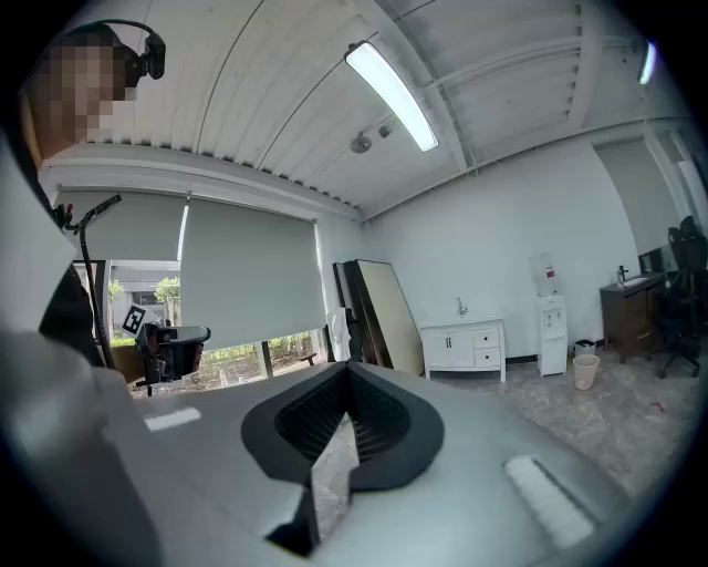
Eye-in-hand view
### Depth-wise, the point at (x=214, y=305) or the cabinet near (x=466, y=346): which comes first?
The point at (x=214, y=305).

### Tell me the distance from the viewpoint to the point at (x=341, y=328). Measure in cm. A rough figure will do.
188 cm.

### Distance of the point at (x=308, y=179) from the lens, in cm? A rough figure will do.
208 cm.

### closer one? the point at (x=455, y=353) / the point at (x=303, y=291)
The point at (x=455, y=353).

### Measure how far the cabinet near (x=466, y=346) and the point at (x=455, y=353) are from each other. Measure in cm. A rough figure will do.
17 cm.

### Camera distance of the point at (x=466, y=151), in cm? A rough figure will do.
167 cm.

